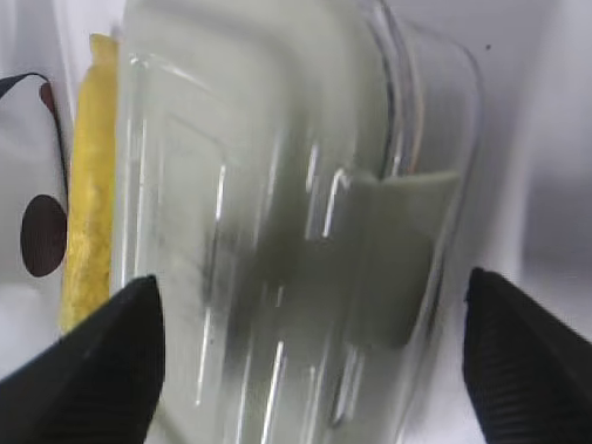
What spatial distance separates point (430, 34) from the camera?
0.14m

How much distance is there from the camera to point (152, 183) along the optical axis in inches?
5.83

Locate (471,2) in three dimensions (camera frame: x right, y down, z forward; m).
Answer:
(0.043, -0.053, 0.137)

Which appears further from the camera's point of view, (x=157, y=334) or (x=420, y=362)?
(x=420, y=362)

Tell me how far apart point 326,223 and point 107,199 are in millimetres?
196

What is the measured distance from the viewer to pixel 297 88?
99 millimetres

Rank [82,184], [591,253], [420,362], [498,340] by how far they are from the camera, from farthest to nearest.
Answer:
[82,184]
[420,362]
[591,253]
[498,340]

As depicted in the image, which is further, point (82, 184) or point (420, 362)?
point (82, 184)

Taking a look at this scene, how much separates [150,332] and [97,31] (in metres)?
0.27

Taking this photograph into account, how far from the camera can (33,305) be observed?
394 millimetres

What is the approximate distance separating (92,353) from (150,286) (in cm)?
2.5

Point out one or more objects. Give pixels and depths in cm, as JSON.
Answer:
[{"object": "banana", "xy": [90, 190], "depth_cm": 27.3}]

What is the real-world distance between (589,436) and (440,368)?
0.09 meters

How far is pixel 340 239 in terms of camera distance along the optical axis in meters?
0.10

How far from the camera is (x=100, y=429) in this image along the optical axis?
9.1 centimetres

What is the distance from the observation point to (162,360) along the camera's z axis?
0.12 metres

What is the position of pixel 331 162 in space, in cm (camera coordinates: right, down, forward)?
(0.6, -1.0, 9.8)

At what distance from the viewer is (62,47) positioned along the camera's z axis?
38.9cm
